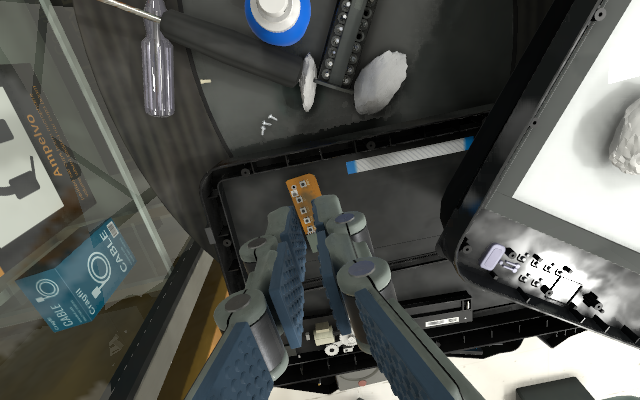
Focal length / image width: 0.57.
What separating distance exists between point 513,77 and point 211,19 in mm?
252

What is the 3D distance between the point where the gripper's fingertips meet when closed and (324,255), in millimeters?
44

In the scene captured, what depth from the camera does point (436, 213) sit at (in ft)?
1.317

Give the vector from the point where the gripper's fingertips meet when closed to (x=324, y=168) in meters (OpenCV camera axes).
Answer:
(0.009, -0.050, 0.206)

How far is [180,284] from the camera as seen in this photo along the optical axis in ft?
1.542

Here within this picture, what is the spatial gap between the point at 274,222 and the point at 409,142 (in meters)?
0.240

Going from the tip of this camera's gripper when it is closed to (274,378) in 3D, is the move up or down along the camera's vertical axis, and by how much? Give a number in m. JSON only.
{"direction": "down", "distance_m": 0.036}

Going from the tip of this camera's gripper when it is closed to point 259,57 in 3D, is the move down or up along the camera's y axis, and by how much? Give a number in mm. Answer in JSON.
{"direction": "up", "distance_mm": 137}

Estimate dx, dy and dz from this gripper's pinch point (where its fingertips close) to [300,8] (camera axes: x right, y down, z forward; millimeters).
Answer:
(-7, -134, 54)

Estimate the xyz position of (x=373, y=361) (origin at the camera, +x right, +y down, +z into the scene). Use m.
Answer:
(0.064, 0.194, 0.444)

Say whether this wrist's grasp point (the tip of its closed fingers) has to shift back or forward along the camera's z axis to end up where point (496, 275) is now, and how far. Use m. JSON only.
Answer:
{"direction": "forward", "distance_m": 0.110}

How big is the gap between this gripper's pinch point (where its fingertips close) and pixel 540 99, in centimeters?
16.4

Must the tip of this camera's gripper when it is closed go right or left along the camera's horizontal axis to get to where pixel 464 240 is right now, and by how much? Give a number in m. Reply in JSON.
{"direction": "right", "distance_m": 0.109}

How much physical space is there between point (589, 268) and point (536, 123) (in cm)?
14.0

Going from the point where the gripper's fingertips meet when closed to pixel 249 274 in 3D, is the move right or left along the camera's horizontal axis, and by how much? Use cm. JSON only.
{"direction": "left", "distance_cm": 2.3}

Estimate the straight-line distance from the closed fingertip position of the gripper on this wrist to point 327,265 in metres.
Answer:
0.051

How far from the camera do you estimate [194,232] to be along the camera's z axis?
399 millimetres

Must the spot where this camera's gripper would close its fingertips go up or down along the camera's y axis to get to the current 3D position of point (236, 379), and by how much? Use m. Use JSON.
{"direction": "down", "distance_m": 0.026}

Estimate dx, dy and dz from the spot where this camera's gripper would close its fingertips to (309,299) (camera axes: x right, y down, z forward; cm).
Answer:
(-0.7, 9.9, 26.6)

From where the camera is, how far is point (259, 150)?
369 millimetres
